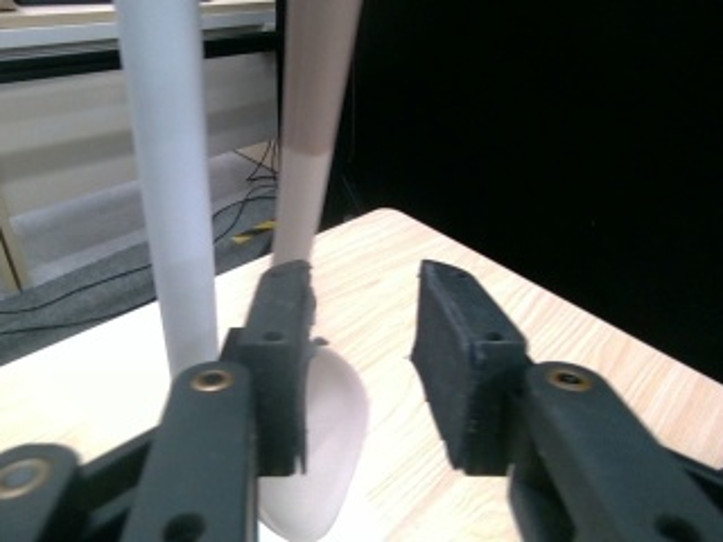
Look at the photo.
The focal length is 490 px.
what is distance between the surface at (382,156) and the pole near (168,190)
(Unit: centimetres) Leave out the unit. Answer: 129.2
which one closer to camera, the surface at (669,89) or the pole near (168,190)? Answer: pole near (168,190)
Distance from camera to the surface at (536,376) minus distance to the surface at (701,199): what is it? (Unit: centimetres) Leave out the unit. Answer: -84.0
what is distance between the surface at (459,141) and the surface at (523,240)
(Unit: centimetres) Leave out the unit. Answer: 27.7
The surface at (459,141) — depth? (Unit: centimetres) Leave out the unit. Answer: 119.0
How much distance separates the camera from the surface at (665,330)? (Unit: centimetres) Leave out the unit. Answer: 103.8
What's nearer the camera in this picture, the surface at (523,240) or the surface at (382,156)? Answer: surface at (523,240)
